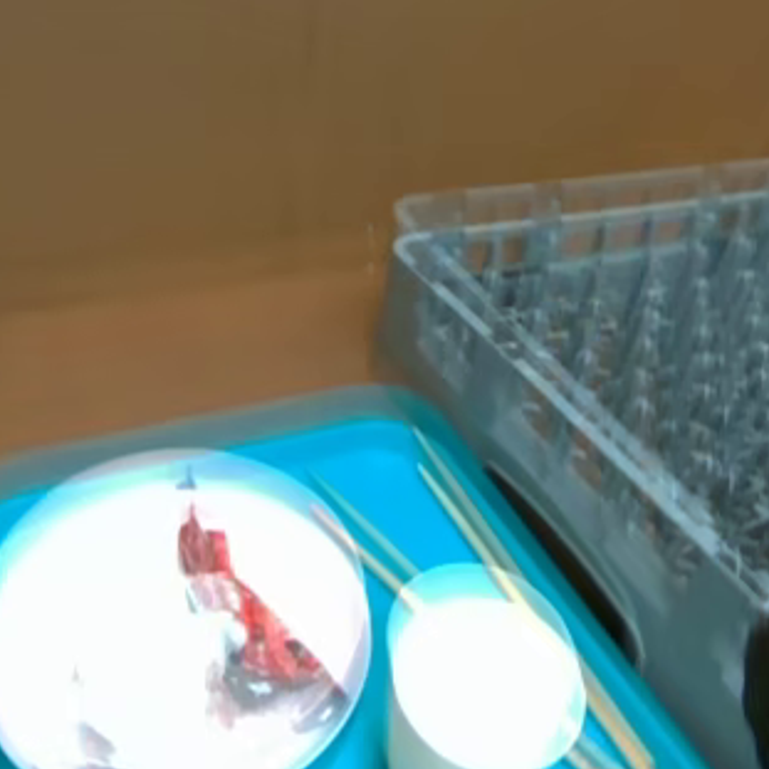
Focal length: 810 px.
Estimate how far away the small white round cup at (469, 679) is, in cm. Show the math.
Real span ≈ 7.9 cm
Edges: (391, 679), (582, 679)
Span in the image = 582 - 391 = 191 px
Depth = focal length × real span / span in the image = 810 × 7.9 / 191 = 33.5 cm
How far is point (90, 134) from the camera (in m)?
0.596
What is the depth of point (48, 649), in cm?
38.8
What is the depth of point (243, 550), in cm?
45.2
